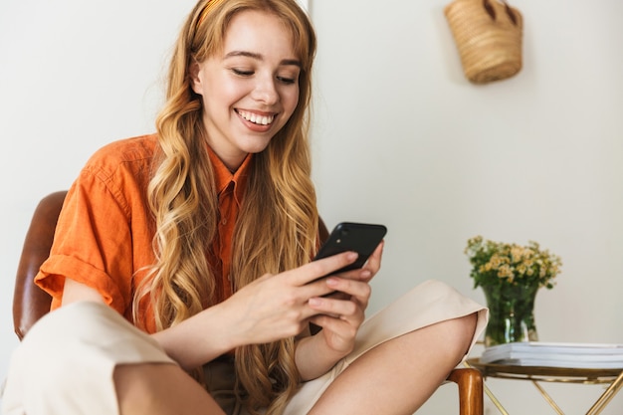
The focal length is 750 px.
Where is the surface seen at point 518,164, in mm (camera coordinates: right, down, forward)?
(682, -141, 2479)

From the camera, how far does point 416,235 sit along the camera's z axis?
91.9 inches

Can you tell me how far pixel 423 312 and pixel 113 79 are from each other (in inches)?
44.5

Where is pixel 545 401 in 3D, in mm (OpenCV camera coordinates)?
(768, 636, 2459)

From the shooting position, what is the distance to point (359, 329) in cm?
135

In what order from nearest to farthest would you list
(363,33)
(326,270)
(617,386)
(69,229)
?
1. (326,270)
2. (69,229)
3. (617,386)
4. (363,33)

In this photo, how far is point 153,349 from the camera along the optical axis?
0.87m

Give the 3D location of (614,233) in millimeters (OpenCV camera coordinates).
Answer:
(1039, 89, 2572)

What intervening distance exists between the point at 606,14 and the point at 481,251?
1152mm

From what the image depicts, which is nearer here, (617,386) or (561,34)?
(617,386)

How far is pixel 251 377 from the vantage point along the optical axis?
1406 mm

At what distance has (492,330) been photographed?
200cm

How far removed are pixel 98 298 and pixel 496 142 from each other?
1577 mm

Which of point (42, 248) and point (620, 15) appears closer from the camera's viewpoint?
point (42, 248)

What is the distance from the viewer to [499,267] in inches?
76.8

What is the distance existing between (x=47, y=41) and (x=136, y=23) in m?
0.23

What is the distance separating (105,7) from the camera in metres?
1.96

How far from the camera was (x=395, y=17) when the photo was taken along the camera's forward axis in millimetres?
2330

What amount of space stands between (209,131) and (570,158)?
57.6 inches

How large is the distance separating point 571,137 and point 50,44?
1682 millimetres

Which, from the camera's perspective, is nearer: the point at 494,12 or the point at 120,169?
the point at 120,169

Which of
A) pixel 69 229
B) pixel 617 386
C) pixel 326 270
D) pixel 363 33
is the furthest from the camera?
pixel 363 33

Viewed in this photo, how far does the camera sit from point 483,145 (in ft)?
7.99
